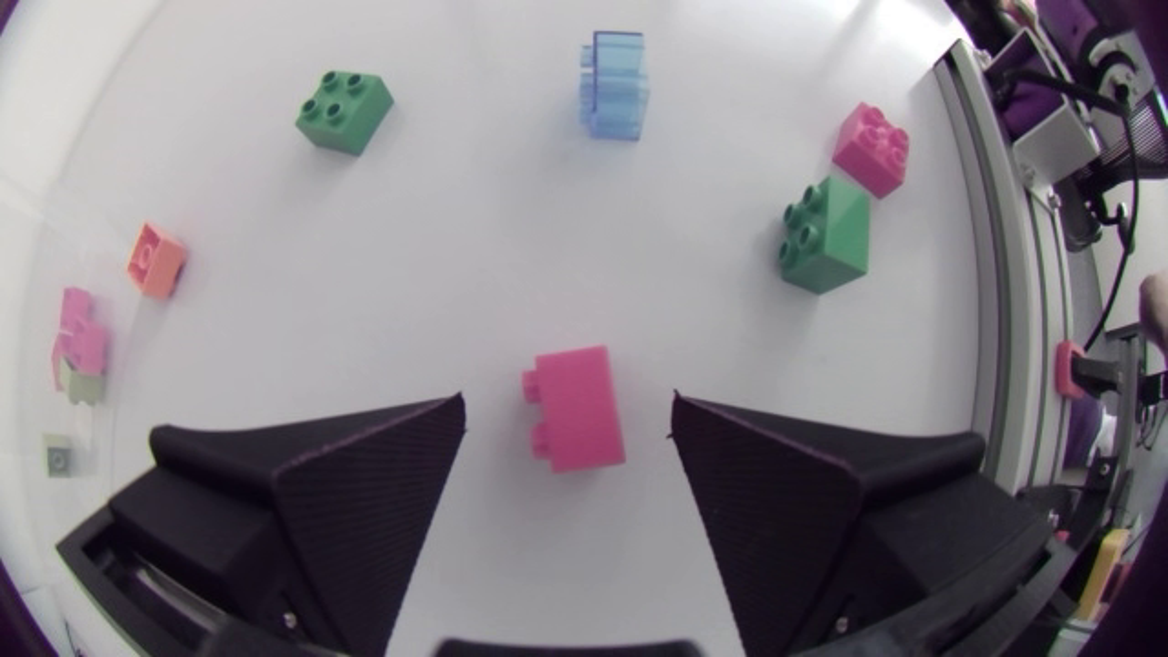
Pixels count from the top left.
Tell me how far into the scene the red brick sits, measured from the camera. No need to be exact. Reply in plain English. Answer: Depth: 4 inches.
